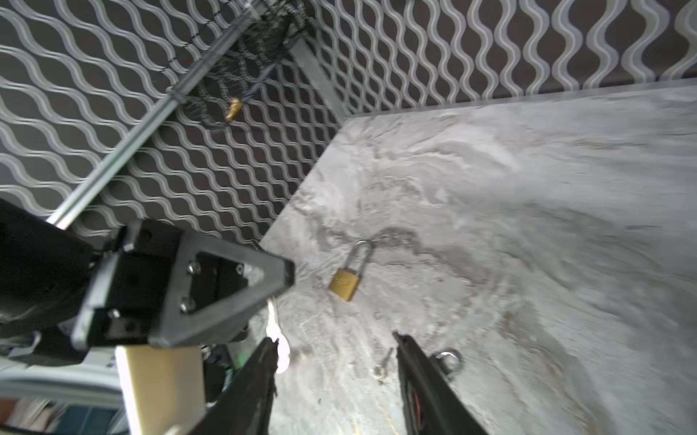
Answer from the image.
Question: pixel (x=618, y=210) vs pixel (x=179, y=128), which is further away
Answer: pixel (x=179, y=128)

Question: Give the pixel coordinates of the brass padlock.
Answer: (x=345, y=282)

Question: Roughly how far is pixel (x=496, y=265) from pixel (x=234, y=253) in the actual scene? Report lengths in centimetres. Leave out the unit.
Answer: 34.5

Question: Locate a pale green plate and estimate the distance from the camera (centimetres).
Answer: Not found.

